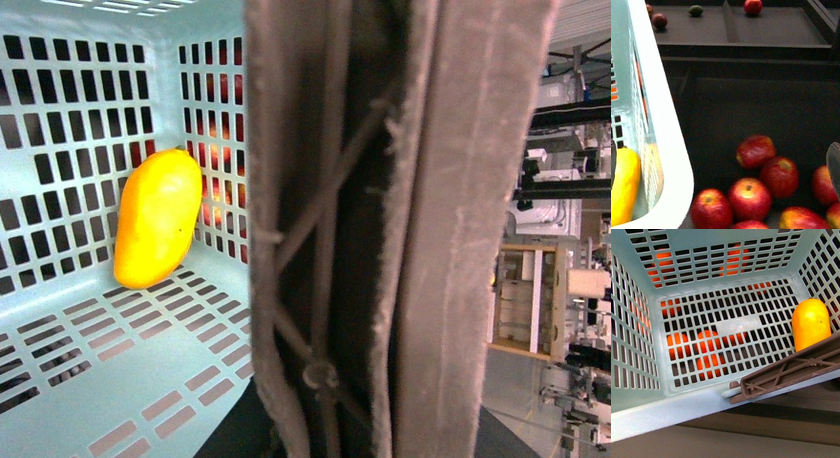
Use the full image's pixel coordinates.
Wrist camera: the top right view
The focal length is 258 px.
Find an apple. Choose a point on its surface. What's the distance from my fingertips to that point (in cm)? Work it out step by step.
Where the fingertips would meet: at (720, 150), depth ≈ 10.0 cm
Apple: at (750, 198), depth ≈ 47.1 cm
Ahead = object depth − fingertip depth = 47.1 − 10.0 = 37.1 cm
Right of the fingertips ≈ 8.5 cm
Down from the fingertips ≈ 17.2 cm
Straight-line distance = √(ahead² + right² + down²) = √(37.1² + 8.5² + 17.2²) = 41.8 cm
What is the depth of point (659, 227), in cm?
13.5
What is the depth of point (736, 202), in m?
0.47
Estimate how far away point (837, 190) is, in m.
0.09
